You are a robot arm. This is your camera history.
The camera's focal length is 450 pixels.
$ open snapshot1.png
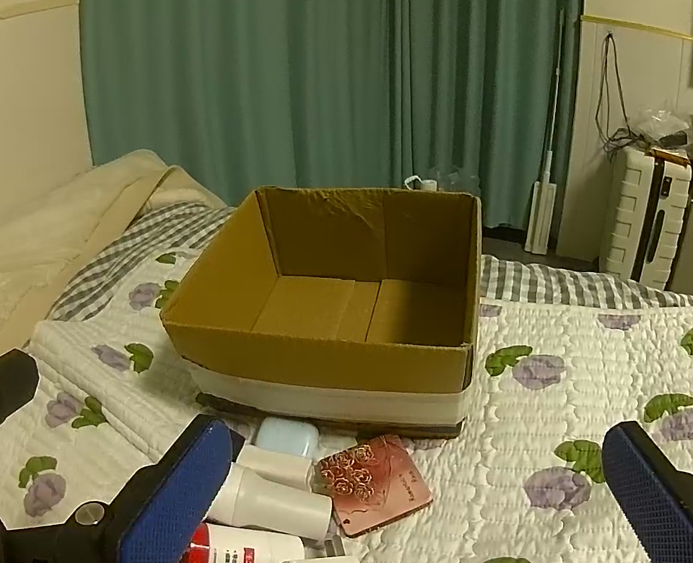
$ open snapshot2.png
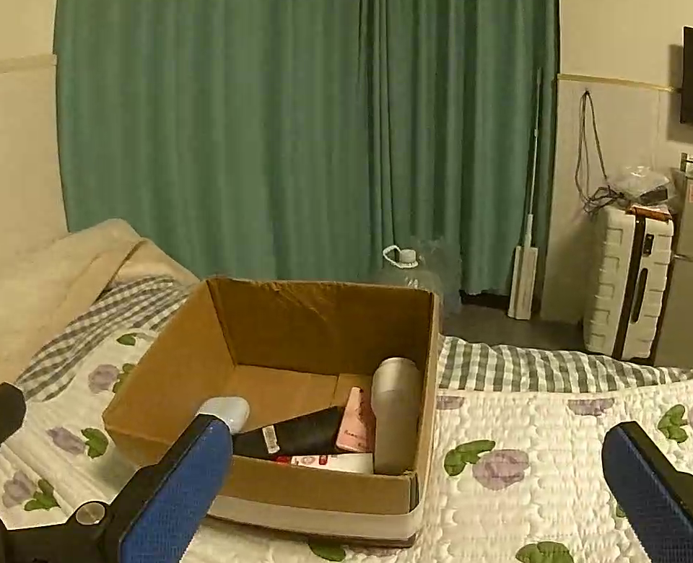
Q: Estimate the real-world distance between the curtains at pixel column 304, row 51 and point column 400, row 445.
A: 168.8cm
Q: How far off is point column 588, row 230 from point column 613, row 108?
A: 57.4cm
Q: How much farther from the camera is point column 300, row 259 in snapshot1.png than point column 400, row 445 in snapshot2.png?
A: 15.3cm
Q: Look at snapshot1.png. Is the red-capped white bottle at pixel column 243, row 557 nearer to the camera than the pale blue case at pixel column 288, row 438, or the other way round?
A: the red-capped white bottle
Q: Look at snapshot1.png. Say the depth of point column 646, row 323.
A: 36.3cm
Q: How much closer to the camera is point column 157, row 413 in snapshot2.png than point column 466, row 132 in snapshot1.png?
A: 173.3cm
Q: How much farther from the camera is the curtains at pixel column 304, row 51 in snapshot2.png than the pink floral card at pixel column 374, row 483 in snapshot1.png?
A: 133.5cm
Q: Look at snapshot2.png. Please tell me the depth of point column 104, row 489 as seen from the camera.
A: 31.4cm
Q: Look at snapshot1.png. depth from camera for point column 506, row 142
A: 198.9cm
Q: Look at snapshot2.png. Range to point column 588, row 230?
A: 179.5cm
